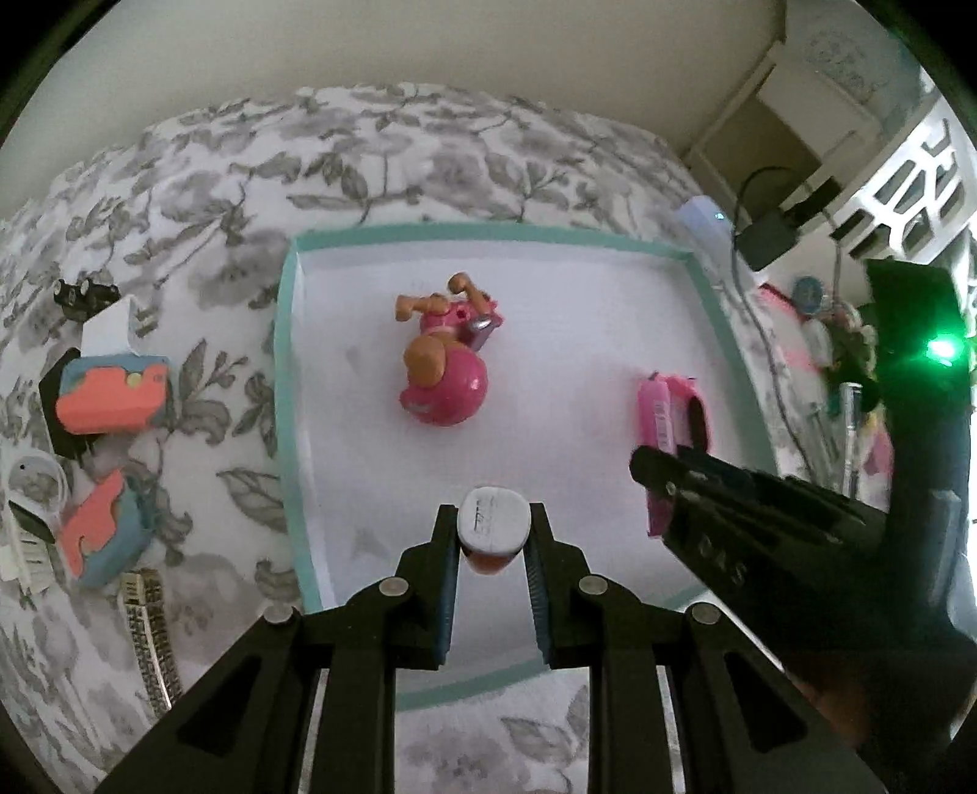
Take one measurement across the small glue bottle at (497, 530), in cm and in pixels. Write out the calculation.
Real span ≈ 2.0 cm
Endpoints: (457, 530), (529, 530)
Apparent span = 529 - 457 = 72 px
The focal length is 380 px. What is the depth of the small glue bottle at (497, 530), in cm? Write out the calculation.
Distance from the camera = focal length · real span / apparent span = 380 · 2.0 / 72 = 10.6 cm
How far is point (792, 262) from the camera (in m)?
0.321
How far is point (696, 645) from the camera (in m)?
0.055
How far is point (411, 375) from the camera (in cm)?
15.5
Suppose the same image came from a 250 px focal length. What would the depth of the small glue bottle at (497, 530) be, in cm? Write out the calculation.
Distance from the camera = focal length · real span / apparent span = 250 · 2.0 / 72 = 6.9 cm
